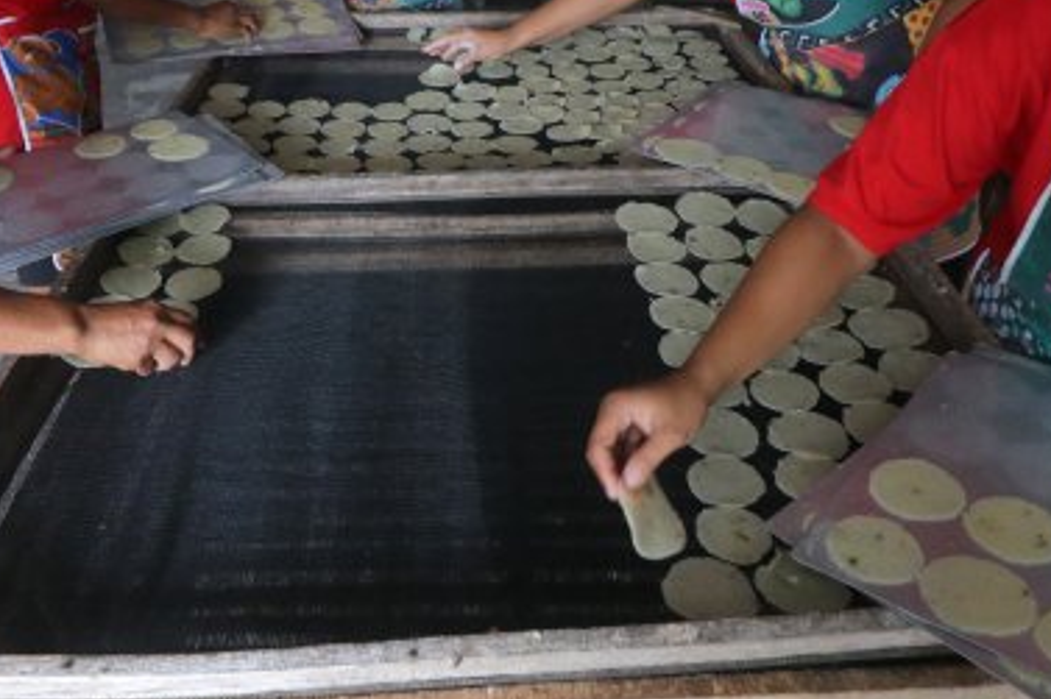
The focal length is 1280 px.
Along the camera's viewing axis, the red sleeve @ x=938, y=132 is 107.3 centimeters out.
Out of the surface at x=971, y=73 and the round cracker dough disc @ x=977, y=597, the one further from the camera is the surface at x=971, y=73.
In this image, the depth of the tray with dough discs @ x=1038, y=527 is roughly 93.2 centimeters.
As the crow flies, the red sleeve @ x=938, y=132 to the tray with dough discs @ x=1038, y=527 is 32.9 centimeters.
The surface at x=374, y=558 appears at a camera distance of 99.5 centimeters.
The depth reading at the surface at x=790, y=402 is 117.6 centimeters.
